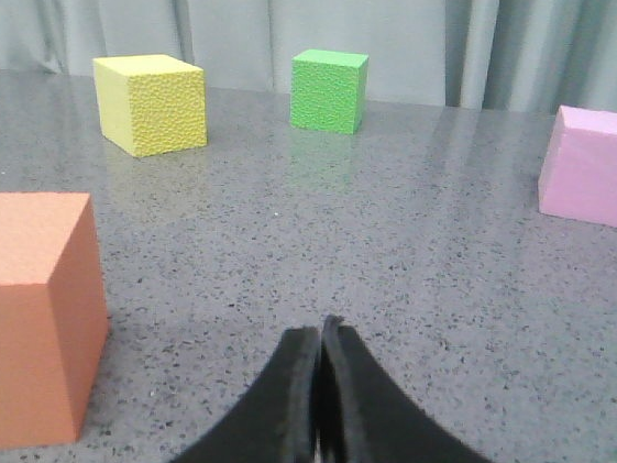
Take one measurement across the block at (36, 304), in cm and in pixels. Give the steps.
Physical size ≈ 8.4 cm
Endpoints: (36, 193), (36, 444)
Size in the image = 444 − 193 = 251 px
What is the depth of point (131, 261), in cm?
27.4
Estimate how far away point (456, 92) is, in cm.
62.3
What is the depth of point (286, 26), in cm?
58.6
